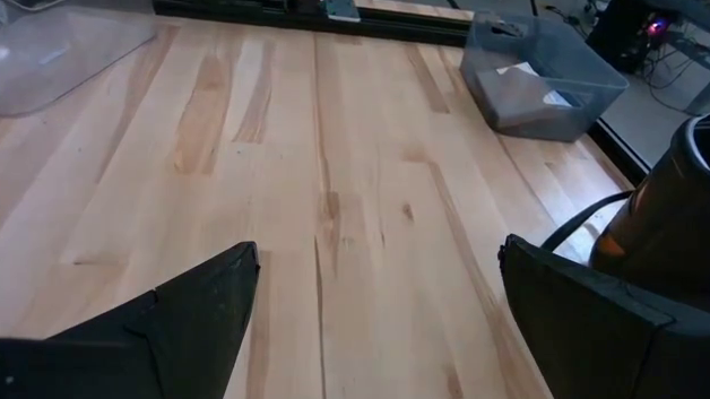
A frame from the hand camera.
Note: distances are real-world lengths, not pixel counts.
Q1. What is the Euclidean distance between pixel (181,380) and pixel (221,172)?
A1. Approximately 28.1 cm.

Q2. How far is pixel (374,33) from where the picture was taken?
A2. Approximately 57.9 cm.

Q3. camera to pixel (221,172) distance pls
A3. Approximately 32.8 cm.

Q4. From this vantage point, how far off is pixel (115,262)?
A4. Approximately 25.2 cm.

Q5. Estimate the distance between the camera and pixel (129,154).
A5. Approximately 32.4 cm.

